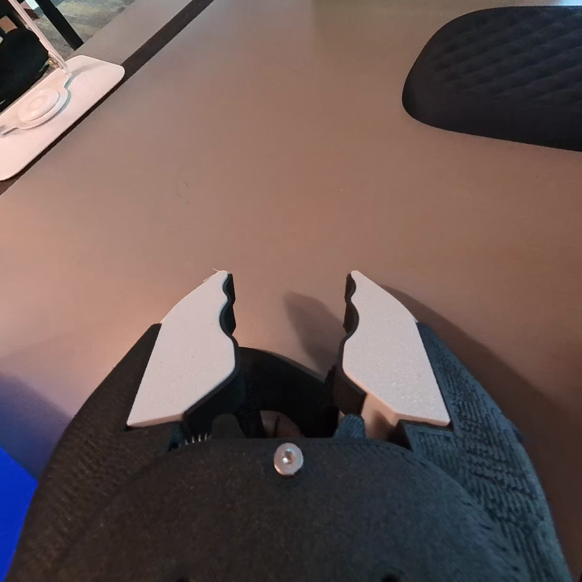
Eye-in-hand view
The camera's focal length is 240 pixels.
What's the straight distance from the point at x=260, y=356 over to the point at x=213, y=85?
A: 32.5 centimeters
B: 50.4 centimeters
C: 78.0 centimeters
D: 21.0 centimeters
A: 32.5 centimeters
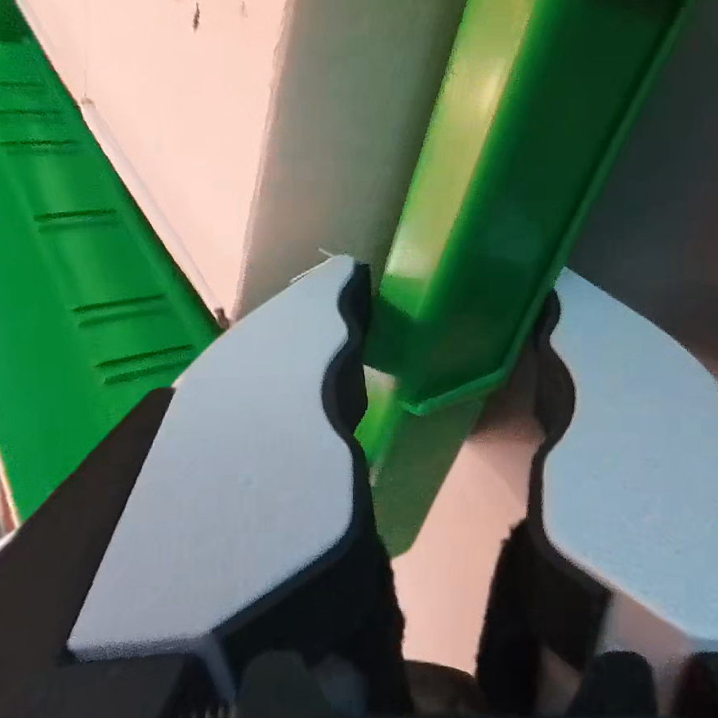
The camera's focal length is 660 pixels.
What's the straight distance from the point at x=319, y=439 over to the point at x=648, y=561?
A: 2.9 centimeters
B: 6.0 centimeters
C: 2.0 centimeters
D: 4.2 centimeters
D: 4.2 centimeters
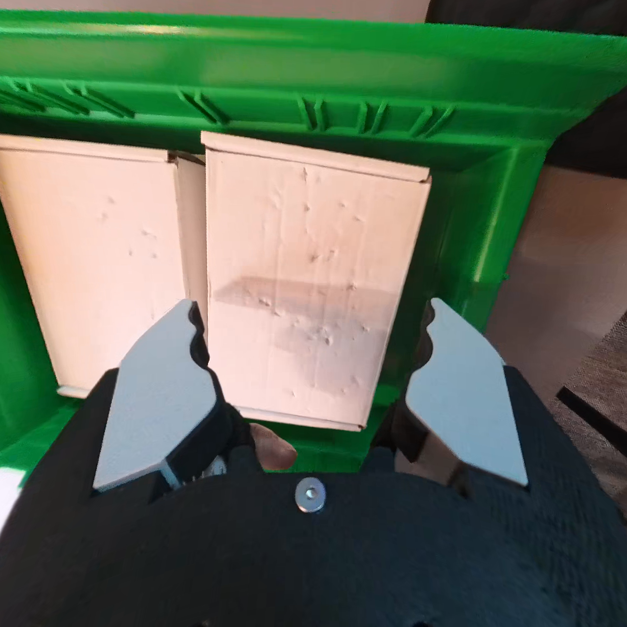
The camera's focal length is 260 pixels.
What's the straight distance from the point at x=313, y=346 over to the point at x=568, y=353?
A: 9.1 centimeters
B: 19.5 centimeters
B: 19.5 centimeters
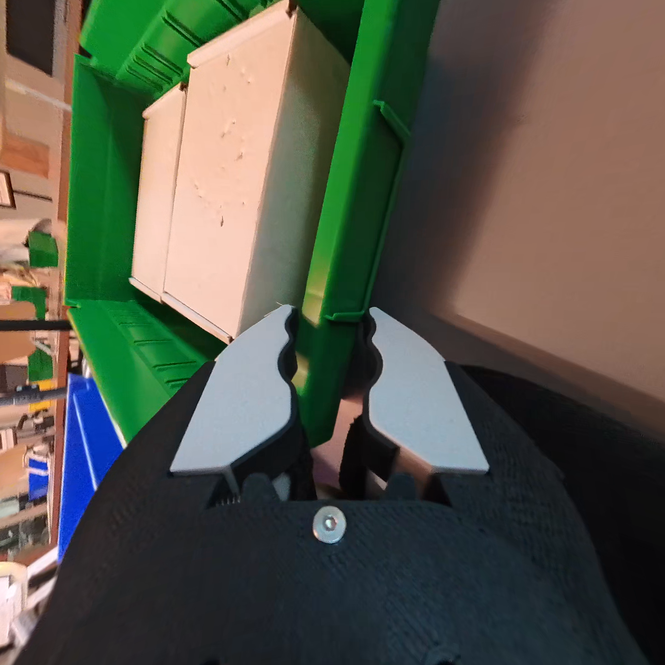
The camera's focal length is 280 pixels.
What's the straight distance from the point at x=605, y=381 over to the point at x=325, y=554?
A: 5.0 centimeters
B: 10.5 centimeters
B: 10.5 centimeters
